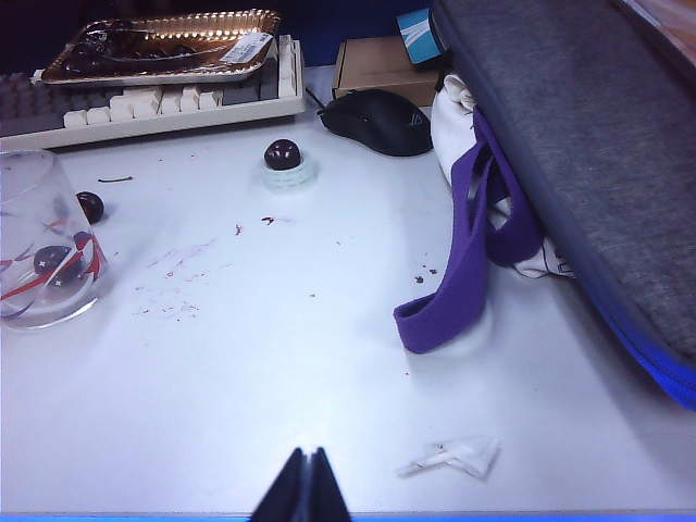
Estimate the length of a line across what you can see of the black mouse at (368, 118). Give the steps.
Actual size: about 5.8 cm
Endpoints: (368, 148), (369, 89)
Apparent size = sqrt((369 - 368)^2 + (148 - 89)^2) = 59 px
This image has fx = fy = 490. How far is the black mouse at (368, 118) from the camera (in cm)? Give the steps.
Distance from the camera = focal length * actual size / apparent size = 490 * 5.8 / 59 = 48.2 cm
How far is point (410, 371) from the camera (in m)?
0.26
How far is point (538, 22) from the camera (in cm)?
38.0
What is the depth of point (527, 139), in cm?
29.0
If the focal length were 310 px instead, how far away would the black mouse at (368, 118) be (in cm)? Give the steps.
Distance from the camera = focal length * actual size / apparent size = 310 * 5.8 / 59 = 30.5 cm
